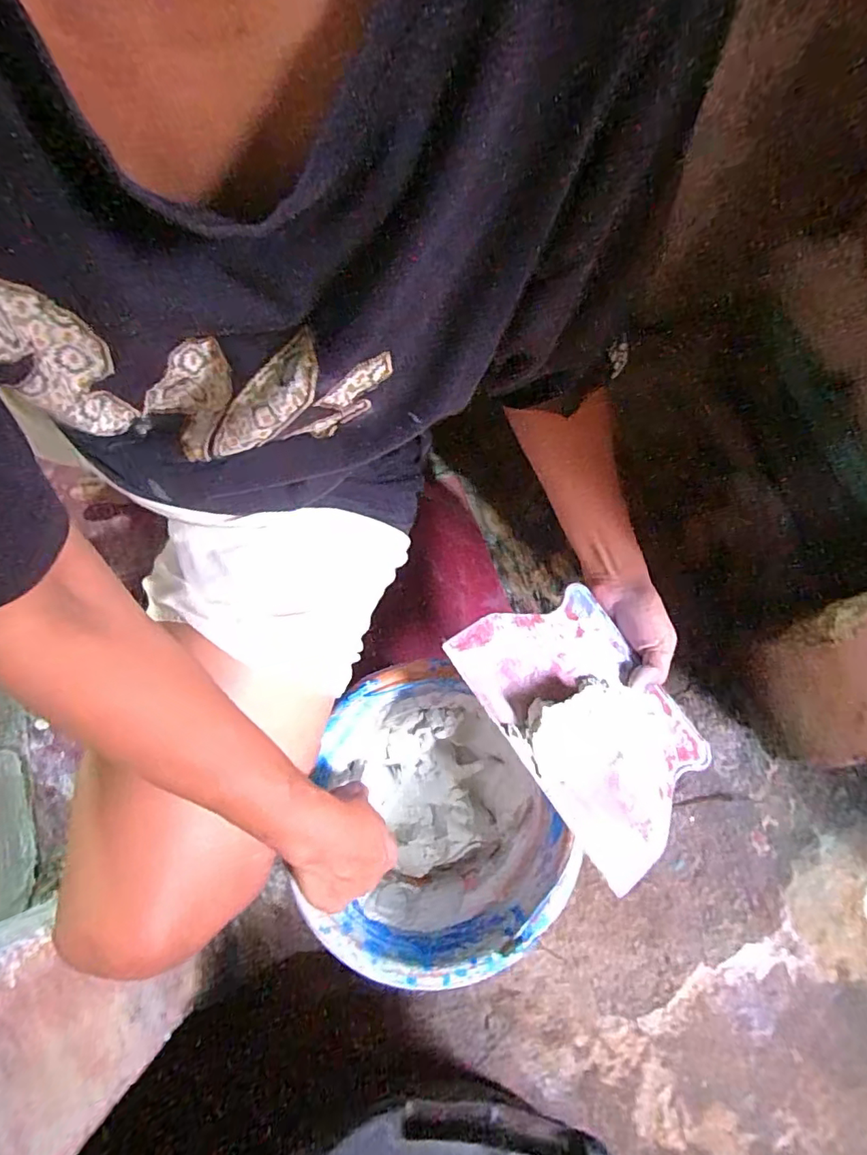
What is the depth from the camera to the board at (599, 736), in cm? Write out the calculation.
Edges: (485, 616), (659, 861)
Real size across the view ≈ 23.2 cm
Size in the image = sqrt((659 - 485)^2 + (861 - 616)^2) = 301 px
Focal length ≈ 540 px
Depth = focal length * real size / size in the image = 540 * 23.2 / 301 = 41.6 cm
